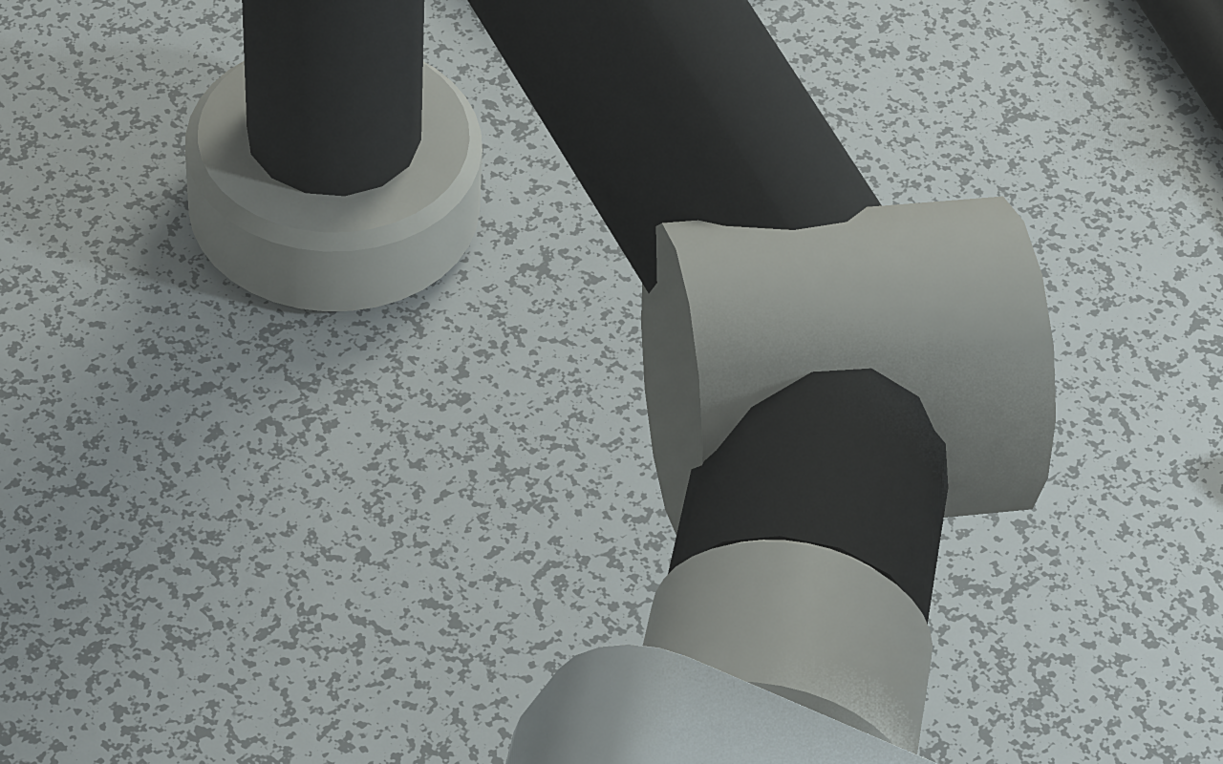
Operator: I want to know how far the surface at 1023,24 is from the surface at 267,92.
Robot: ~11.1 in
Operator: Compare the surface at 1023,24 with the surface at 345,76: which one is closer to the camera?
Robot: the surface at 345,76
Operator: Please determine how far apart the surface at 345,76 and the surface at 427,37 are.
Robot: ~5.4 in
